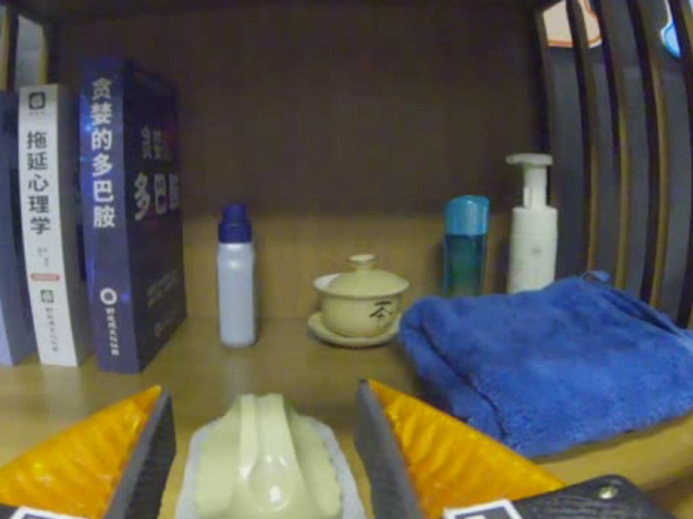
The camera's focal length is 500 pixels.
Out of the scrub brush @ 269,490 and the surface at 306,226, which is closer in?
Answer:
The scrub brush @ 269,490 is nearer.
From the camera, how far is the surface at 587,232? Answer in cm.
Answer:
It's 42.7 cm away.
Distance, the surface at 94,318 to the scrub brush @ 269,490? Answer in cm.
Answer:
Best guess: 24.4 cm.
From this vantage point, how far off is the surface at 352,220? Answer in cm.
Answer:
I'd estimate 52.0 cm.
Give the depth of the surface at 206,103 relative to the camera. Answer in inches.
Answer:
The surface at 206,103 sits about 19.0 in away.
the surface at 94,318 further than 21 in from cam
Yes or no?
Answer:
No.
